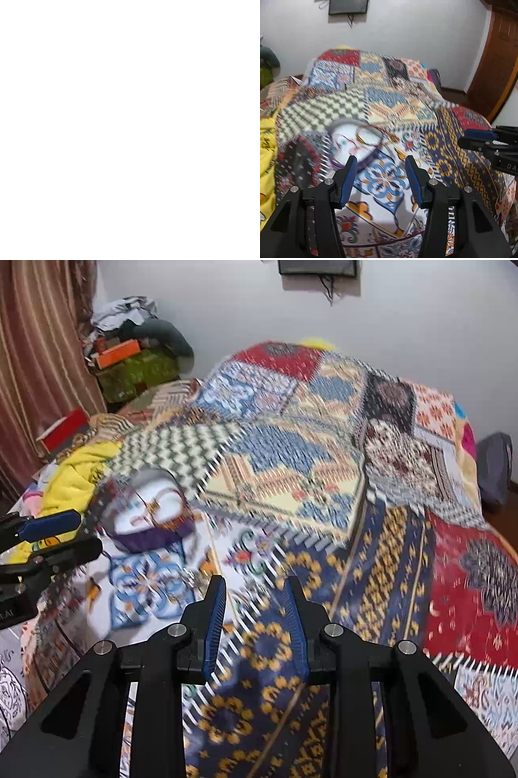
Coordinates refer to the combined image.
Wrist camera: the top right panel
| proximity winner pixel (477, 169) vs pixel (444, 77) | Pixel (477, 169) |
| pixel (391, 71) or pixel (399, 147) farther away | Pixel (391, 71) |
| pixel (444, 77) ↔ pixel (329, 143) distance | 1.946 m |
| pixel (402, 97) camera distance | 0.324 m |
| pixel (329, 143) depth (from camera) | 0.184 m |
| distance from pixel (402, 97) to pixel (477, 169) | 0.267 m |
